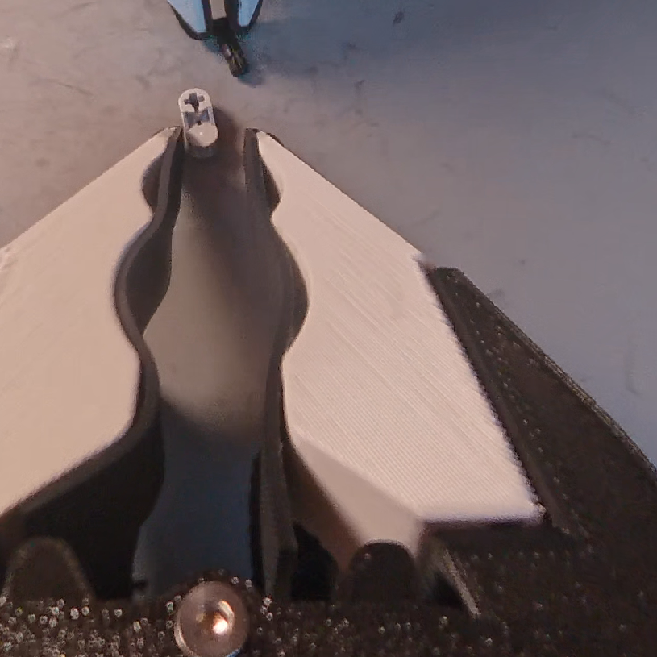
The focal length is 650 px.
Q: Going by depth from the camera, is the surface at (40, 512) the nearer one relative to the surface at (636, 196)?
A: yes
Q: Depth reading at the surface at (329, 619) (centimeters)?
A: roughly 5.8 centimeters
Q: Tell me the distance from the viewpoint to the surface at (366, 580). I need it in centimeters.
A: roughly 6.5 centimeters
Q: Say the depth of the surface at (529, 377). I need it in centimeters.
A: roughly 8.7 centimeters
